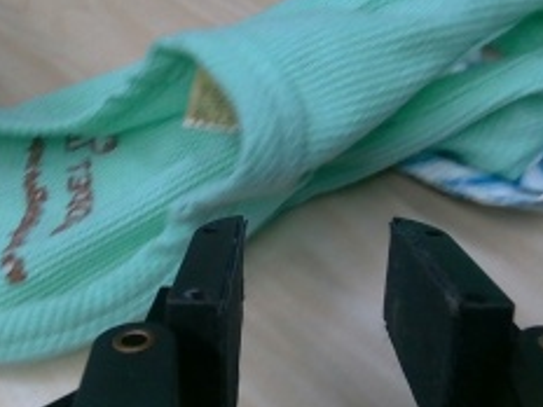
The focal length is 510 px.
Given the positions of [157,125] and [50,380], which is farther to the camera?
[157,125]

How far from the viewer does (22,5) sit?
26.8cm

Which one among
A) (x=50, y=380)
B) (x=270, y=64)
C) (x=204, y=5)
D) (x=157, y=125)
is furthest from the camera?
(x=204, y=5)

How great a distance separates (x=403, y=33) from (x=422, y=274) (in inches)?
3.18

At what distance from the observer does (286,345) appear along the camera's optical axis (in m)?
0.148

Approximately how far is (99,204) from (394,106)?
10.8 centimetres

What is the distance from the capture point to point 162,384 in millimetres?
60

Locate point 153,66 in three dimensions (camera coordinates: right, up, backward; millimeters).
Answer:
(-38, 44, -164)

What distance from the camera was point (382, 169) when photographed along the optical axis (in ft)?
0.587

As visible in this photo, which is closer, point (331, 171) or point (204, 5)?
point (331, 171)

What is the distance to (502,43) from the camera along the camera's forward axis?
160 millimetres

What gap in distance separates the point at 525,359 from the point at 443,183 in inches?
4.09

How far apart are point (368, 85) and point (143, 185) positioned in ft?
0.263

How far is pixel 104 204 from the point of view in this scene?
0.178 m

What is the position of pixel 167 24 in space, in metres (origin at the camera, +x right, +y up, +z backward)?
(-0.049, 0.084, -0.240)

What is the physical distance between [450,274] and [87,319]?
114 mm

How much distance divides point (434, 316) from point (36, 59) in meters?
0.229

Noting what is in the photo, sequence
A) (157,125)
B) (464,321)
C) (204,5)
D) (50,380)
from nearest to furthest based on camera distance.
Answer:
(464,321) → (50,380) → (157,125) → (204,5)

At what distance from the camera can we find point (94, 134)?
0.650 ft

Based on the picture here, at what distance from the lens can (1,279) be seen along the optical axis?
159mm

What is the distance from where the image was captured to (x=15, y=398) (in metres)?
0.149

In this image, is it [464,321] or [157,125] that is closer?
[464,321]

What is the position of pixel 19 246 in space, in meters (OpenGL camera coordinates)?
(-0.083, -0.014, -0.166)
